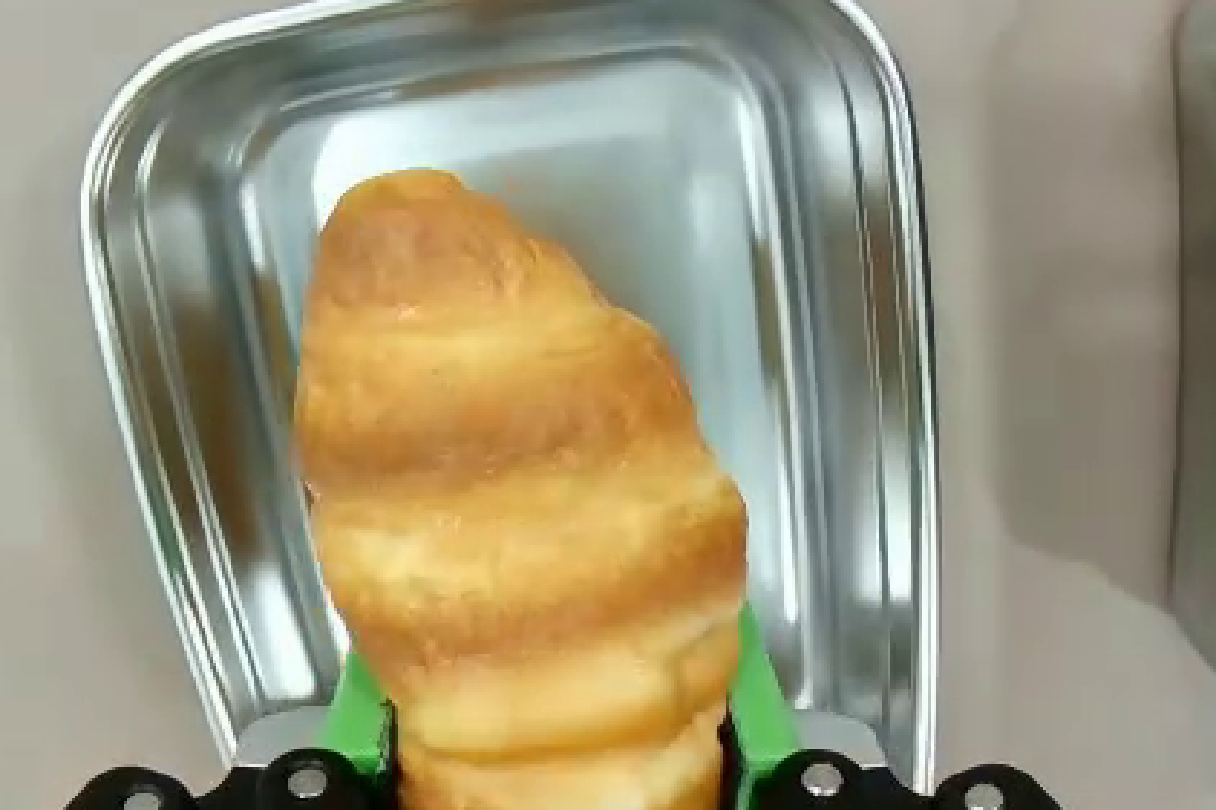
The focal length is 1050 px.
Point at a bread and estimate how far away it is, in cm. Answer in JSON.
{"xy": [525, 511], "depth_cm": 10.6}
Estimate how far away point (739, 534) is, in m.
0.116
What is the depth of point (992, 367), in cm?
21.7
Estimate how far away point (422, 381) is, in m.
0.106
